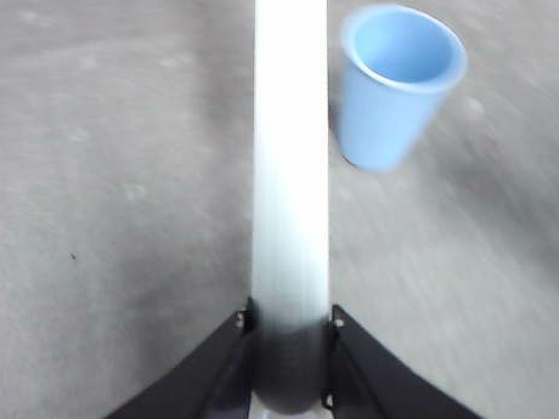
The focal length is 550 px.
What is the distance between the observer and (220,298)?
1.253 ft

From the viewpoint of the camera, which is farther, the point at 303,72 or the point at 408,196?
the point at 408,196

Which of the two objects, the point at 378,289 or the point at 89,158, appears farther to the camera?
the point at 89,158

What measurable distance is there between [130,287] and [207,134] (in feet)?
0.486

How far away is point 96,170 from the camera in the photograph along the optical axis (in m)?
0.432

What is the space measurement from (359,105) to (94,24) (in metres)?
0.280

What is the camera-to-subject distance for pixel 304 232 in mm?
118

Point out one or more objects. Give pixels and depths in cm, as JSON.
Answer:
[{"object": "cup brush handle", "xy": [291, 128], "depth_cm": 11.8}]

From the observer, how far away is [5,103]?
0.461 m

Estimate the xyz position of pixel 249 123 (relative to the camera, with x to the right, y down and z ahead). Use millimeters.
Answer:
(-25, -74, 473)

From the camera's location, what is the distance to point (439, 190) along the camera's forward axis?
0.452 m

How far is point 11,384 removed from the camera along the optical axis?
339 millimetres

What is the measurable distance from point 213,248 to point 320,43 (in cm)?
29.5

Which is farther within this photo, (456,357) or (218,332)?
(456,357)

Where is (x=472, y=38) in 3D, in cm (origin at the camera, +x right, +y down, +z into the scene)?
(19.7, -17.5, 56.4)

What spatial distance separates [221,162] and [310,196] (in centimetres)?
33.4

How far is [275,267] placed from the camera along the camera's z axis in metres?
0.118

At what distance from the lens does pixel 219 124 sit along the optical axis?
1.539ft
